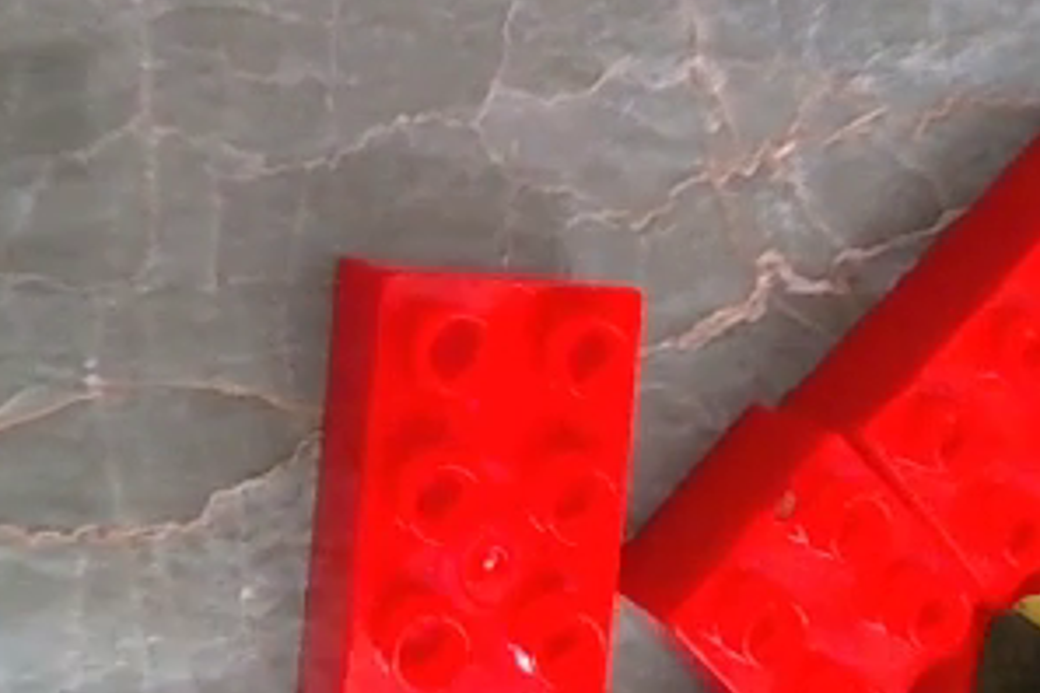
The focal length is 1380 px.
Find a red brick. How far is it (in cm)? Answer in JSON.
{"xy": [470, 551], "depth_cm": 15.1}
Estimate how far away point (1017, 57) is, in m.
0.197
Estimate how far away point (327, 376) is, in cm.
16.6
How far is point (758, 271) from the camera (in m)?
0.184
